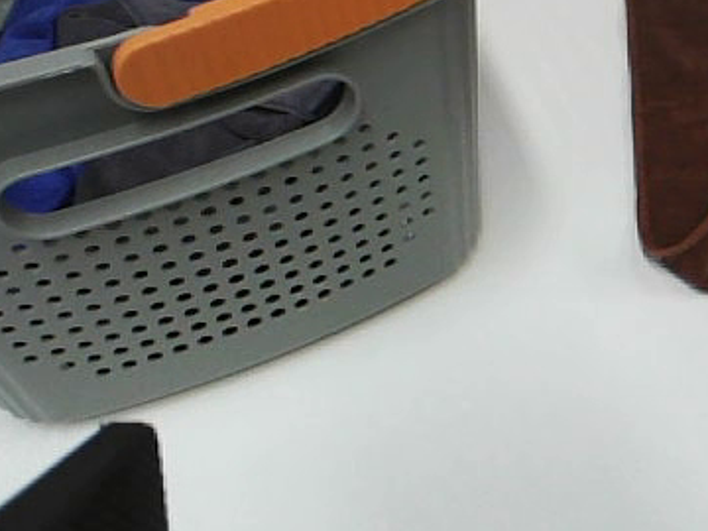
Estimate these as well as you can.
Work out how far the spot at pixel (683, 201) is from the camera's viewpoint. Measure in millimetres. That's 453 millimetres.
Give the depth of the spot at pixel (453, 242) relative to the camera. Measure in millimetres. 424 millimetres.
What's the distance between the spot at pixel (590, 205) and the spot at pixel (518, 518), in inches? It's about 6 inches.
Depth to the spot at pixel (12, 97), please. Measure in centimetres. It's roughly 28 centimetres from the lens.
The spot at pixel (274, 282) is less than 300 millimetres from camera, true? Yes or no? No
